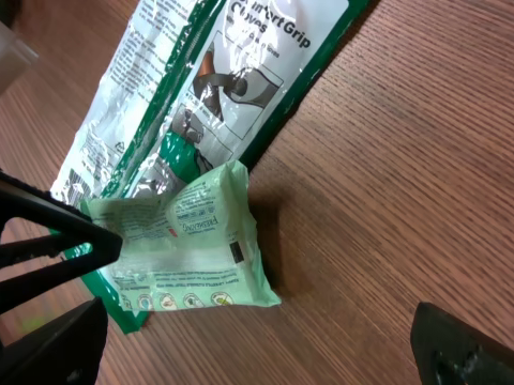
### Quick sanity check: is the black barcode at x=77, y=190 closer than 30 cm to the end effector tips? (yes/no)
yes

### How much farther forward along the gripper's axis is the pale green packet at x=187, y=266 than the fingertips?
The pale green packet at x=187, y=266 is 8 cm ahead.

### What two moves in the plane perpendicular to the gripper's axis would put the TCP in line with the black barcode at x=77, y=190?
Move 14 cm left and 4 cm down.

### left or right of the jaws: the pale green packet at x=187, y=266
Looks like left.

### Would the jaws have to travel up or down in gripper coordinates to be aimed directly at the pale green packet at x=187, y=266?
You'd move down.

